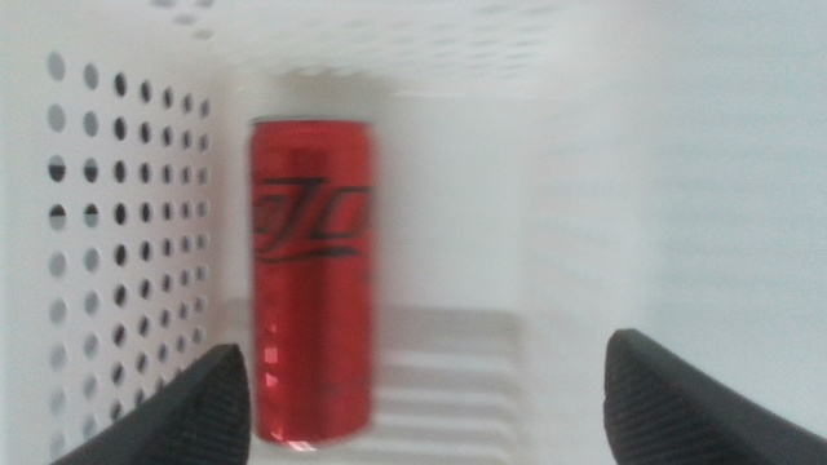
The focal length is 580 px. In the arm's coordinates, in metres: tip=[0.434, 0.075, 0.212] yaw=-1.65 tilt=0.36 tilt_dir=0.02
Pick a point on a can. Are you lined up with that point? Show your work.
Can: at (310, 270)
Spot straight below the gripper: (436, 293)
Gap right in the image ≈ -0.049 m
Gap up in the image ≈ 0.016 m
Image right, in the arm's axes = (cos(yaw), sin(yaw)) = (cos(-1.65), sin(-1.65)) = (-0.079, -0.997)
Image up, in the arm's axes = (-sin(yaw), cos(yaw)) = (0.997, -0.079)
Move = gap right × image right + gap up × image up = -0.049 × (-0.079, -0.997) + 0.016 × (0.997, -0.079) = (0.020, 0.048) m
Goal = tip + move = (0.434, 0.075) + (0.020, 0.048) = (0.454, 0.123) m
Distance to move = √(0.020² + 0.048²) = 0.052 m
Lined up (within 0.02 m)? 0.052 ≥ 0.02, so no
